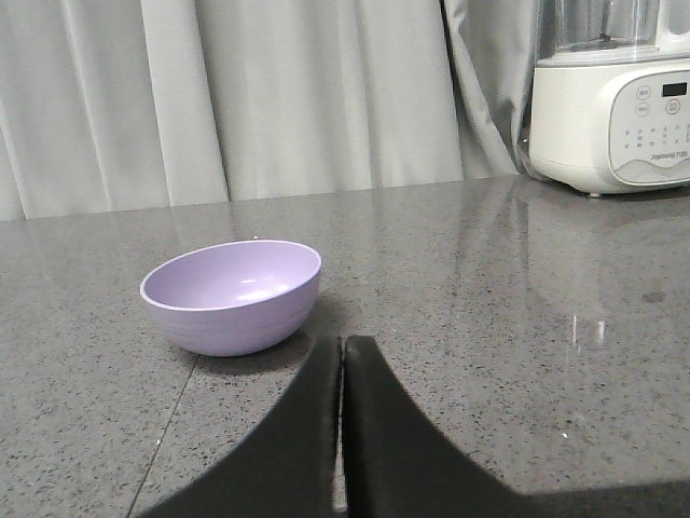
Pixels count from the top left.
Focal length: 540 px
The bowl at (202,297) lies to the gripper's left.
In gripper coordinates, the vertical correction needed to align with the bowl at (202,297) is 13 cm down.
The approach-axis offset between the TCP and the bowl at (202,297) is 30 cm.
